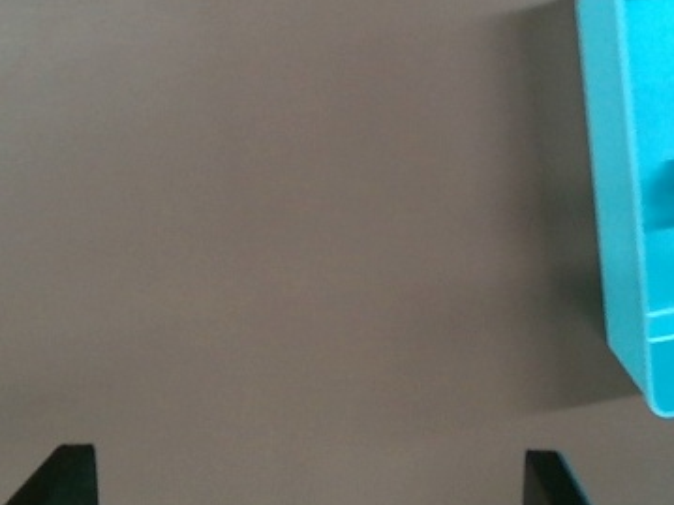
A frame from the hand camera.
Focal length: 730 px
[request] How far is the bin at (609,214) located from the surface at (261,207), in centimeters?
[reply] The distance is about 27.1 centimeters.
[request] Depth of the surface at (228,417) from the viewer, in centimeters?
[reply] Roughly 62.6 centimeters from the viewpoint.
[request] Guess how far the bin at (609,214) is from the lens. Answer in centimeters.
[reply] Somewhere near 54.9 centimeters.
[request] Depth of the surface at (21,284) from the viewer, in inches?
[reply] It's roughly 23.3 inches from the lens.
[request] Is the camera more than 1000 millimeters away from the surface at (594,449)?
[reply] No
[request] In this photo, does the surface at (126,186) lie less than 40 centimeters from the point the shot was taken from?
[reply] No
